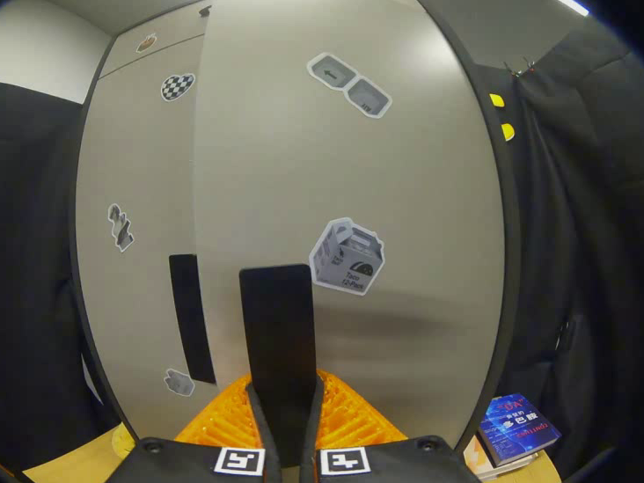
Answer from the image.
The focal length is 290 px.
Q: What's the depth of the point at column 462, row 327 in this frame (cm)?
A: 21.6 cm
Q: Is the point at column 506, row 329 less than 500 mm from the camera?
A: yes
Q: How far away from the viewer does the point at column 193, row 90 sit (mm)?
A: 259 mm
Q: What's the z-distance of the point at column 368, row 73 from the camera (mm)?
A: 212 mm
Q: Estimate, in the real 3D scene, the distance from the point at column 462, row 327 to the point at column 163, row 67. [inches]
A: 18.9 in
